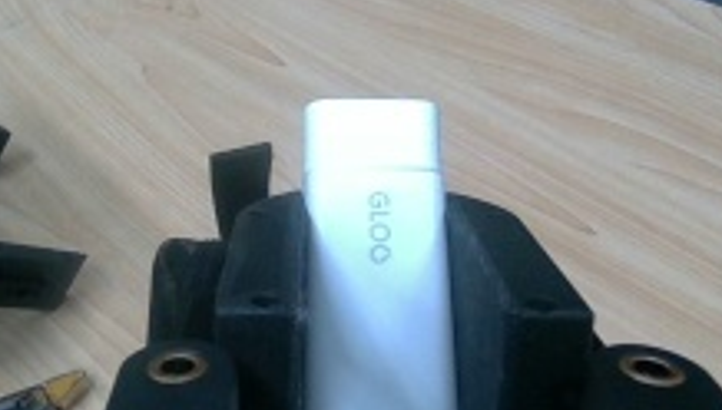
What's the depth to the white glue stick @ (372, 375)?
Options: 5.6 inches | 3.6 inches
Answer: 3.6 inches
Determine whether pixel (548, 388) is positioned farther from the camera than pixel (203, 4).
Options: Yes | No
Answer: No
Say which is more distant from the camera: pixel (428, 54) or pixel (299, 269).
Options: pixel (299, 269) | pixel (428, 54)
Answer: pixel (428, 54)
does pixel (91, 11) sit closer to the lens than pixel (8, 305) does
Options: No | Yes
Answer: No
